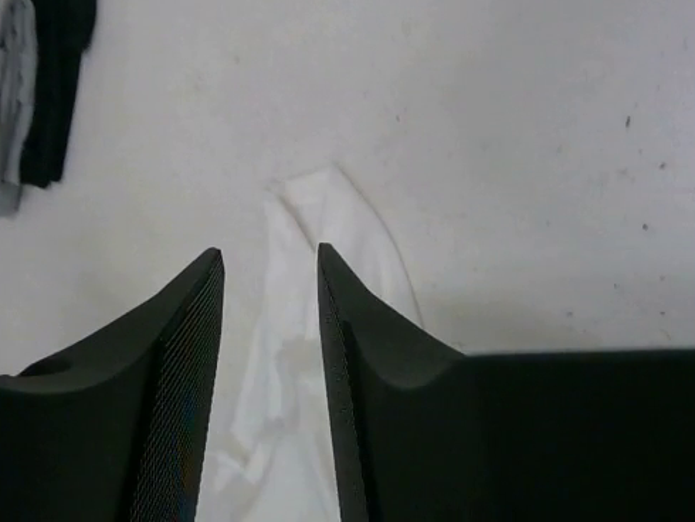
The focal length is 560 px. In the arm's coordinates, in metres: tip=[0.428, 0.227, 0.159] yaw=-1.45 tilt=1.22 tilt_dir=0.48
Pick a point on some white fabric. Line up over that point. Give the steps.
White fabric: pixel (271, 473)
Where the gripper would land: (489, 270)
Error right in the image ~ -0.140 m
Error up in the image ~ -0.109 m
Image right, in the arm's axes = (cos(yaw), sin(yaw)) = (cos(-1.45), sin(-1.45)) = (0.121, -0.993)
Image up, in the arm's axes = (-sin(yaw), cos(yaw)) = (0.993, 0.121)
Move = error right * image right + error up * image up = -0.140 * (0.121, -0.993) + (-0.109) * (0.993, 0.121) = (-0.125, 0.126) m
New position = tip + move = (0.428, 0.227) + (-0.125, 0.126) = (0.303, 0.353) m
Length of the move = sqrt((-0.125)**2 + 0.126**2) = 0.177 m
Lined up before the move (within 0.02 m)? 0.177 >= 0.02, so no
